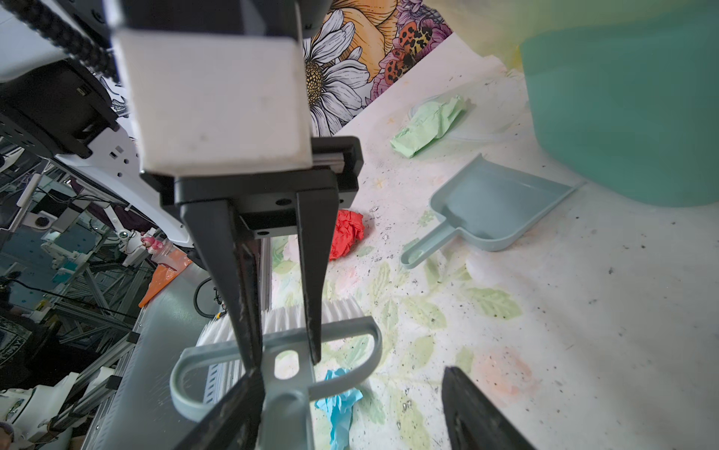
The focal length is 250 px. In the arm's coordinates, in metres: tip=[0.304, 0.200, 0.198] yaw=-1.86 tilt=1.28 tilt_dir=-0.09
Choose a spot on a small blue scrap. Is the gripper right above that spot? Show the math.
Small blue scrap: pixel (335, 405)
Going straight down, the gripper lands at: (470, 439)
Offset right in the image: about -0.125 m
Offset up in the image: about 0.035 m
Image right, in the arm's axes = (cos(yaw), sin(yaw)) = (cos(-1.86), sin(-1.86)) = (-0.285, -0.958)
Image up, in the arm's axes = (-sin(yaw), cos(yaw)) = (0.958, -0.285)
Move = offset right * image right + offset up * image up = -0.125 * (-0.285, -0.958) + 0.035 * (0.958, -0.285) = (0.069, 0.110) m
Target = tip + move = (0.304, 0.200) + (0.069, 0.110) = (0.373, 0.310) m
Length of the move = sqrt(0.069^2 + 0.110^2) = 0.130 m
Lined up (within 0.02 m)? 0.130 >= 0.02, so no
